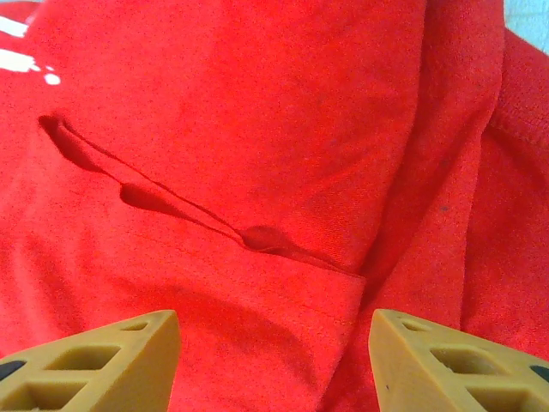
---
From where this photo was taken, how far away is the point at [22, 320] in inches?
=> 7
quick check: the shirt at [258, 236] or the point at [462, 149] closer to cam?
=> point at [462, 149]
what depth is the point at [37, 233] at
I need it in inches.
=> 7
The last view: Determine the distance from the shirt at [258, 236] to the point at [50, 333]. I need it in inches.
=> 5
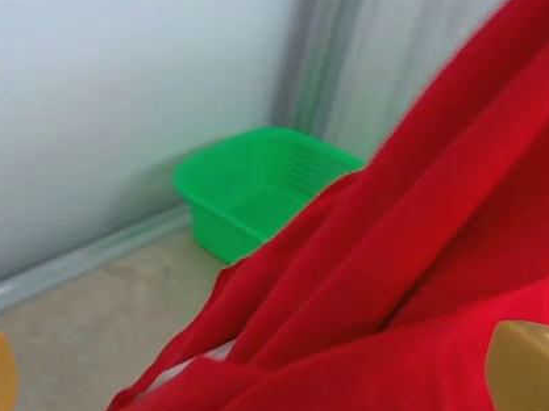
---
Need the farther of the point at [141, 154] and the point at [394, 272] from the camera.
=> point at [141, 154]
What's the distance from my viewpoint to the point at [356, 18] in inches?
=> 30
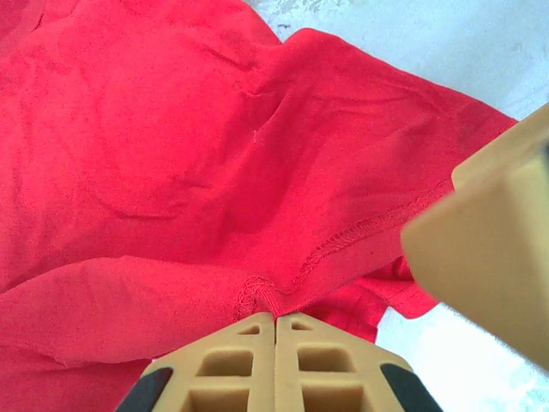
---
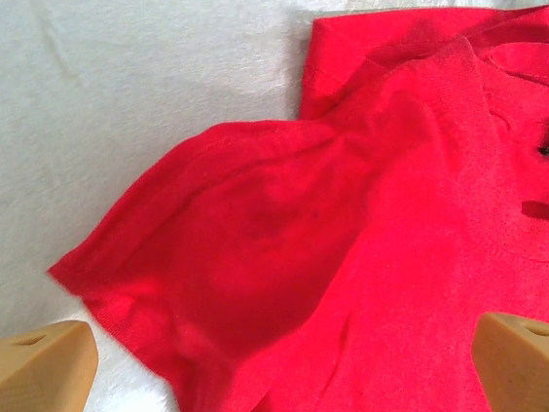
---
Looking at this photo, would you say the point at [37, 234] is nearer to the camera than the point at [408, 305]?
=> Yes.
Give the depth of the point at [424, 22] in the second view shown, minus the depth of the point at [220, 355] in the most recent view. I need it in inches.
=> 23
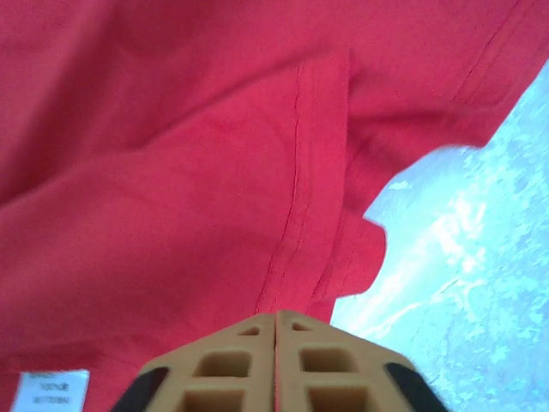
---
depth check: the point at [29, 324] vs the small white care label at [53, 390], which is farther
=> small white care label at [53, 390]
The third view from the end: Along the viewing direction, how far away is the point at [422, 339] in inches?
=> 9
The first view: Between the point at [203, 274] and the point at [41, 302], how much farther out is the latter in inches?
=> 1
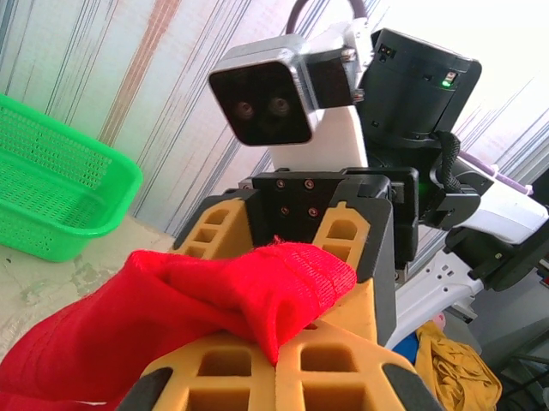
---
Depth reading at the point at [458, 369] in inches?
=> 29
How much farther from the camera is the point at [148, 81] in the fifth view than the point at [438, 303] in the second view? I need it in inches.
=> 1
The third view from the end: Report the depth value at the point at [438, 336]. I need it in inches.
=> 6
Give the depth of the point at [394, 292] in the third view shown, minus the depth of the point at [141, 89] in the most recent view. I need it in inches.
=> -16
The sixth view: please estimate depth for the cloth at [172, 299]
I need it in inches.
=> 3
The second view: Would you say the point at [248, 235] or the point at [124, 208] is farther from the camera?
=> point at [124, 208]
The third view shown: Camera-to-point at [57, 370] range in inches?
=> 10
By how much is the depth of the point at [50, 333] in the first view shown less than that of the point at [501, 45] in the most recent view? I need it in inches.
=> 17
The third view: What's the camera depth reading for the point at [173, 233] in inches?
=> 11
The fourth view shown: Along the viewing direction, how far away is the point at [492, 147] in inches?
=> 6
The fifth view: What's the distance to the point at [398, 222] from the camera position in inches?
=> 7
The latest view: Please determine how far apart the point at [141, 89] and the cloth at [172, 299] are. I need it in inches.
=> 26
